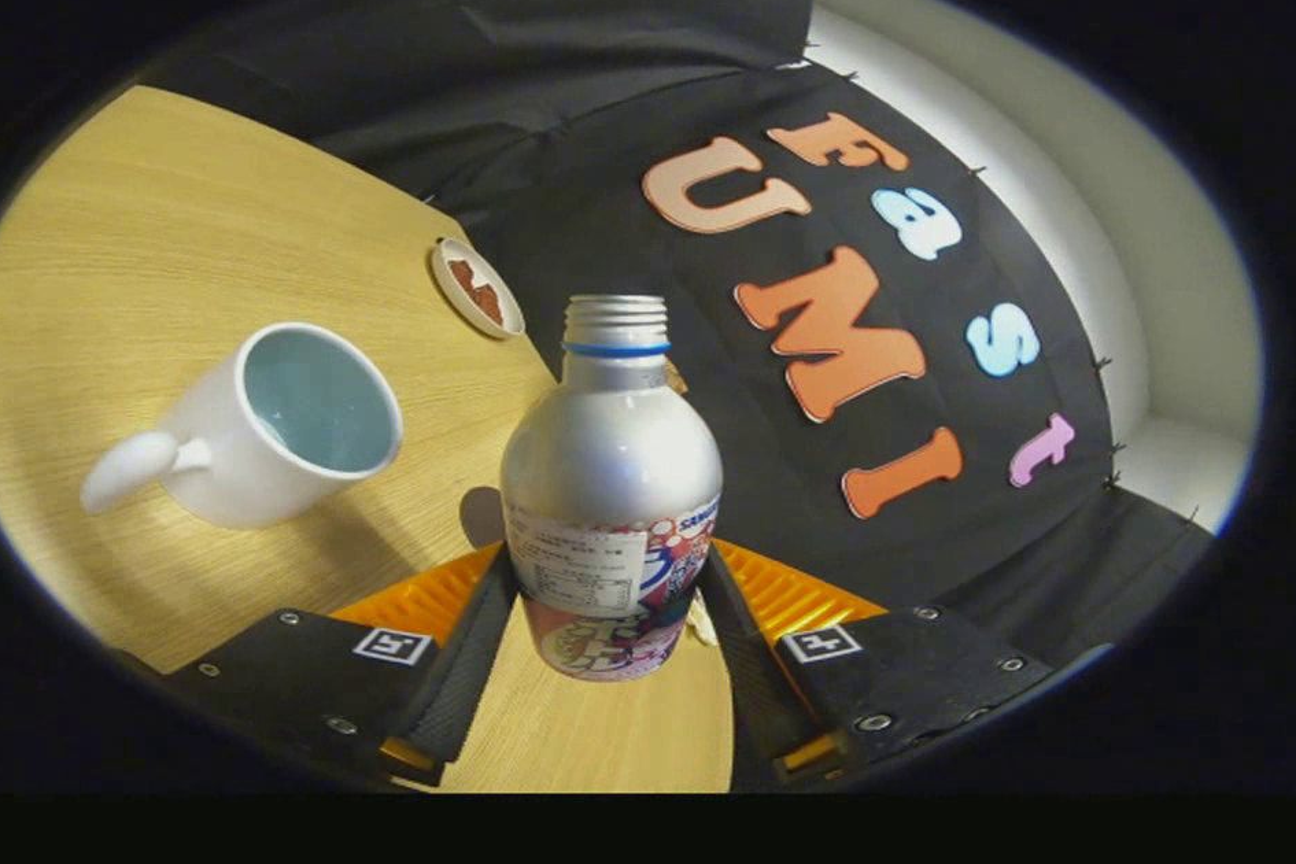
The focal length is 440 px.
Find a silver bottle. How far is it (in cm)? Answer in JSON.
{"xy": [612, 484], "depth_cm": 10.6}
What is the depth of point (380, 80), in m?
0.53
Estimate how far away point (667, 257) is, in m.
0.73
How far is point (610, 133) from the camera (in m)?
0.81
